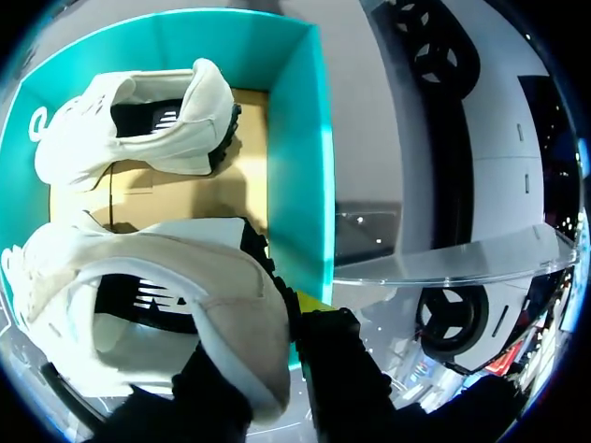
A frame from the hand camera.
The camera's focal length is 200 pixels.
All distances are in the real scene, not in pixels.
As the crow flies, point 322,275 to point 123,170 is 25.4 cm.
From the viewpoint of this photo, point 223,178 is 22.4 cm away.
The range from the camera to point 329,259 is 12.9 cm.
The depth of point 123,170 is 17.0 cm.
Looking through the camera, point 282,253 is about 20.3 cm away.
